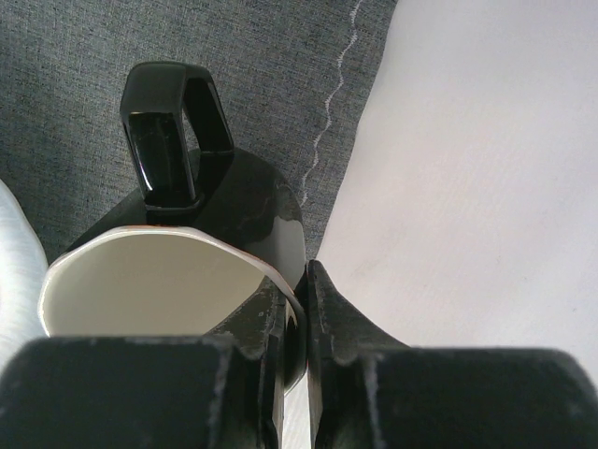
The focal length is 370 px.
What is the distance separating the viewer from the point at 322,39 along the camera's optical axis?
185 millimetres

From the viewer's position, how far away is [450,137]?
209 mm

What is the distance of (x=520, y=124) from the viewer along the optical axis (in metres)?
0.21

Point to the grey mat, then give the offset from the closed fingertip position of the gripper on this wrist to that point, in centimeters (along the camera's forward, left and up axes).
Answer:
(84, 37), offset (3.1, 10.7, 11.0)

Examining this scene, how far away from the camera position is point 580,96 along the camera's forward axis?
0.667 ft

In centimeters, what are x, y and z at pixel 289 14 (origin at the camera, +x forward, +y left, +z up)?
(18.0, 0.6, 10.4)

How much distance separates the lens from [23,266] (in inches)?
7.32

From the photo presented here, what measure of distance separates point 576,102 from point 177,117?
22.2cm

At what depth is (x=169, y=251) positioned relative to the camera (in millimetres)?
135

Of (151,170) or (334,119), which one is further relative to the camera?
(334,119)

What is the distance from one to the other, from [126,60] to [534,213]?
0.833ft

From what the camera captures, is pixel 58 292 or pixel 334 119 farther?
pixel 334 119

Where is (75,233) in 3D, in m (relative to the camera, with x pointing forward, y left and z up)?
(0.221, 0.139, -0.005)

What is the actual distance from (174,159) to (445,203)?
17.6cm

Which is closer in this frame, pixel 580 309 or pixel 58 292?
pixel 58 292

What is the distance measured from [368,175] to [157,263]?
0.428 feet

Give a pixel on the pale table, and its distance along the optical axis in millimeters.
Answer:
(486, 168), 217 millimeters

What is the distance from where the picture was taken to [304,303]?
0.12 metres

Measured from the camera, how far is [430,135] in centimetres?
20.8
